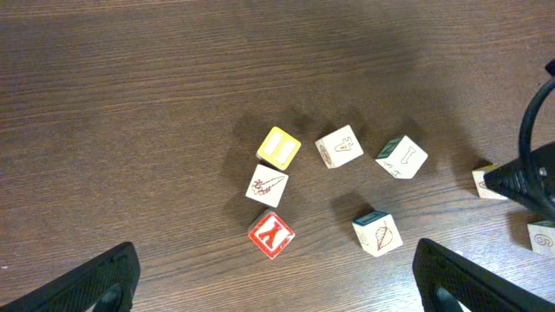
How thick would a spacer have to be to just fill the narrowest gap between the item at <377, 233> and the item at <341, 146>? 0.055 m
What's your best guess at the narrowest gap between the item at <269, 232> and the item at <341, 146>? 0.066 m
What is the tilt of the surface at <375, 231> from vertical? 89 degrees
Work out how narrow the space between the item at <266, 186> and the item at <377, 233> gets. 0.075 m
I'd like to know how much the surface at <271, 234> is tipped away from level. 1 degree
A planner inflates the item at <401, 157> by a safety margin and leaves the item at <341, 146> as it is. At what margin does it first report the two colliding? 0.022 m
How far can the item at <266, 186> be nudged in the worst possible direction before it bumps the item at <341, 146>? 0.040 m
